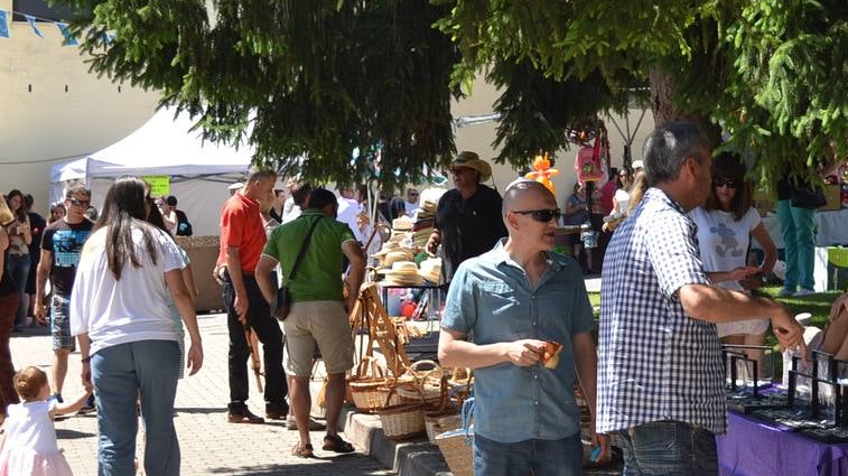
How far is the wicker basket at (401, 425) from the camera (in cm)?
1115.6
